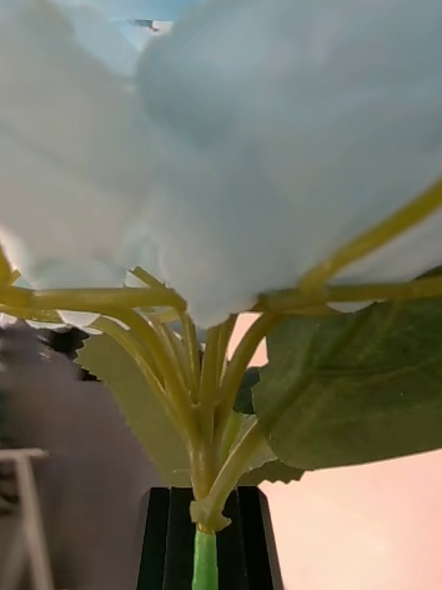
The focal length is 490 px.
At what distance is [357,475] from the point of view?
0.450 metres

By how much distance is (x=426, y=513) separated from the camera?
398mm

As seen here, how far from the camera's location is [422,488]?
1.322 feet

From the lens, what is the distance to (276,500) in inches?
20.62

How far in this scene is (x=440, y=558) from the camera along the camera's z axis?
1.267 ft

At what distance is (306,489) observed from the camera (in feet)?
1.622

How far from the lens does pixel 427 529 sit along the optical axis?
0.396 metres

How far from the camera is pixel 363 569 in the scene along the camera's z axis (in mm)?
434

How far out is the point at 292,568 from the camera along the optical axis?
1.624 feet
